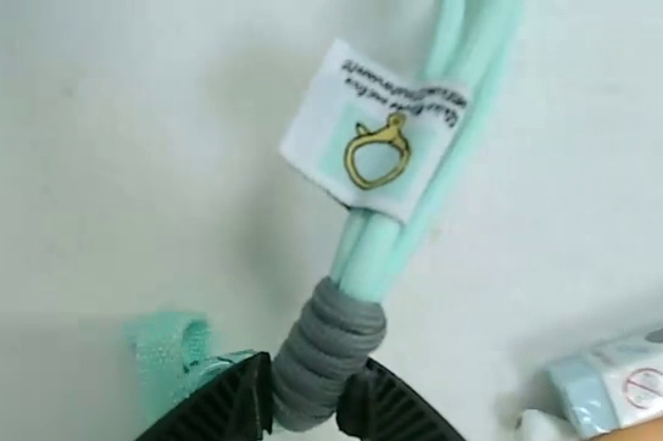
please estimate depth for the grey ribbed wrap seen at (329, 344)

0.119 m

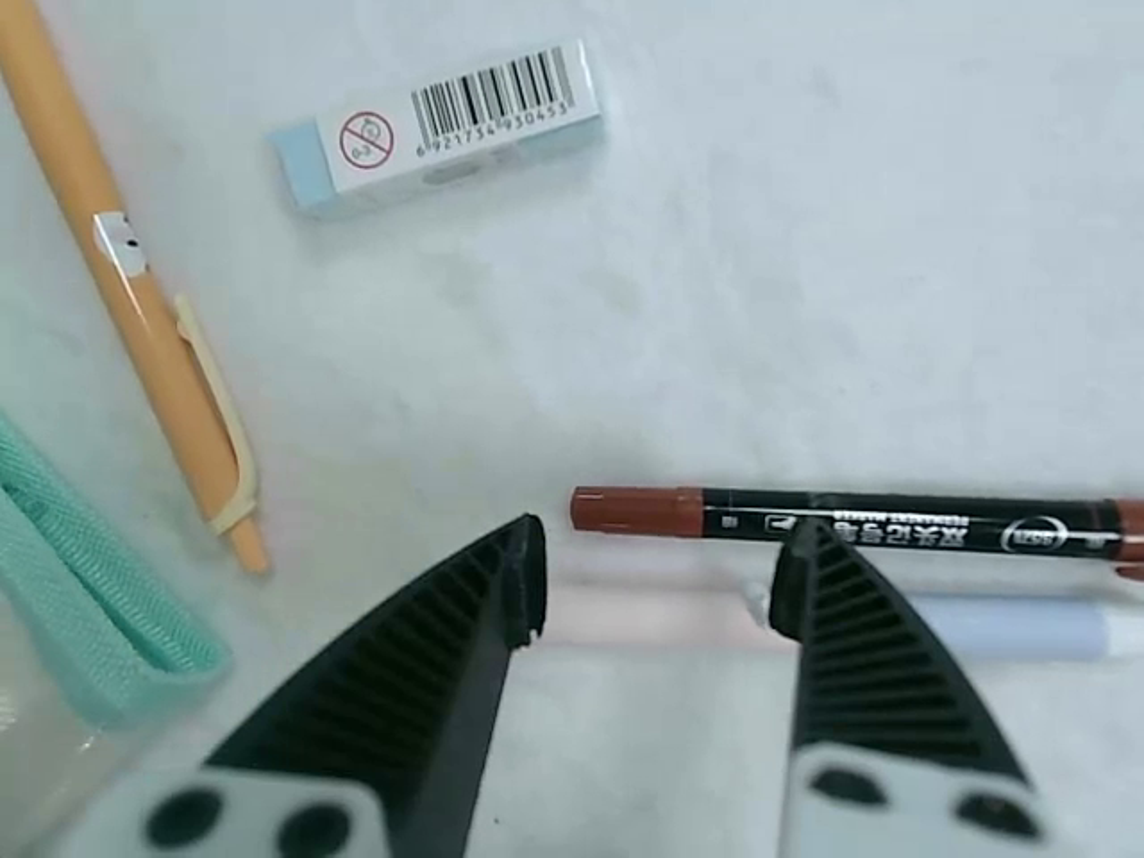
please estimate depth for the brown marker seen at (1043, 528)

0.148 m

